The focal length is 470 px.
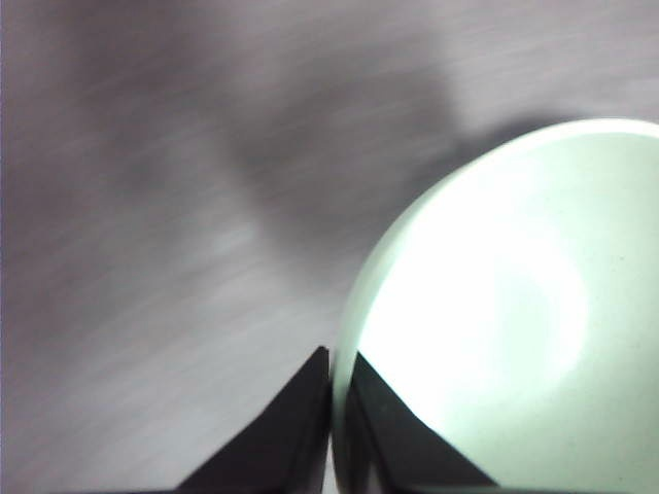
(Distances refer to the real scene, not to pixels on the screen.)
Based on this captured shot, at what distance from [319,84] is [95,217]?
0.14 meters

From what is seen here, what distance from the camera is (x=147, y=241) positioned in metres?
0.23

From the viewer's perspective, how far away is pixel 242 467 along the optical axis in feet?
0.23

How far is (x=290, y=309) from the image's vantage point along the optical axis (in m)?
0.25

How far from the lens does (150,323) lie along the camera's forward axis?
23.5cm

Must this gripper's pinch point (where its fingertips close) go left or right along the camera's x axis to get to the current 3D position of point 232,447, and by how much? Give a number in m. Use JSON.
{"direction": "left", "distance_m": 0.018}

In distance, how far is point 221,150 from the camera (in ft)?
0.81

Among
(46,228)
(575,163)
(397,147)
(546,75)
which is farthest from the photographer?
(546,75)

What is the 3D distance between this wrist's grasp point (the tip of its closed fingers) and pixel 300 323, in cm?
13.4

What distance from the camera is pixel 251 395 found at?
0.25 meters

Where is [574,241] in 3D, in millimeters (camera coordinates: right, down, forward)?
(82, -2, 163)

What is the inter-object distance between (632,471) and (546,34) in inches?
10.38

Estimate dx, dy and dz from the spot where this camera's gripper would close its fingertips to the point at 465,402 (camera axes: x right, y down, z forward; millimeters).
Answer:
(44, 25, 42)

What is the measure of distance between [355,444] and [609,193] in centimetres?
11.2

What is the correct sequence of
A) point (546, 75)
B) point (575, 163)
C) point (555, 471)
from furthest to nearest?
point (546, 75) > point (555, 471) > point (575, 163)

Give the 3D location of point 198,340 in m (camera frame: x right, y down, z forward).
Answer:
(-0.071, 0.048, 0.241)

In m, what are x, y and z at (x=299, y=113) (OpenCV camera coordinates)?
(-0.021, -0.074, 0.258)

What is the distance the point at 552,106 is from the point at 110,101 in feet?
0.86

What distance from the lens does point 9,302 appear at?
0.715 feet

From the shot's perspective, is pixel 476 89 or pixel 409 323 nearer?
pixel 409 323

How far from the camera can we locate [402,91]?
276mm

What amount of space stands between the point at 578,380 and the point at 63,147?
24.5 centimetres

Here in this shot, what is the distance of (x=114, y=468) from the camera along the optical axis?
0.23 meters

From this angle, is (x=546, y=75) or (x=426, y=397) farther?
(x=546, y=75)

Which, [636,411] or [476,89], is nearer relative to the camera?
[636,411]

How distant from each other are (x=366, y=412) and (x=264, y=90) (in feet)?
0.68

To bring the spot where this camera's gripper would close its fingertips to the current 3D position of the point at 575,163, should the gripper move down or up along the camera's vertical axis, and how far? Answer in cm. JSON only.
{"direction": "up", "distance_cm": 5.5}
